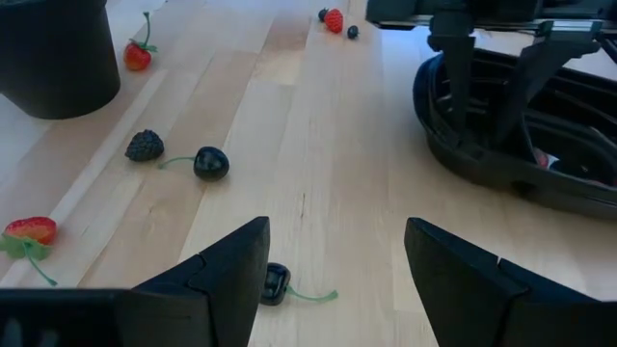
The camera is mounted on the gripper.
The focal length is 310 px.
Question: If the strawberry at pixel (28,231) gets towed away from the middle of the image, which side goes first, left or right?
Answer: left

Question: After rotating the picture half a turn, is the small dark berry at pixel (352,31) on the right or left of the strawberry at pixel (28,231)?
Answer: left

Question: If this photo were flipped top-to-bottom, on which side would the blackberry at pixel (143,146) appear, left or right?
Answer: left

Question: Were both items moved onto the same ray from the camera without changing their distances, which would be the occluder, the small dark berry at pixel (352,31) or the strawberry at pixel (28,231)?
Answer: the strawberry

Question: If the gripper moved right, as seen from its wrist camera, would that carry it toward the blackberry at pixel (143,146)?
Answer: no

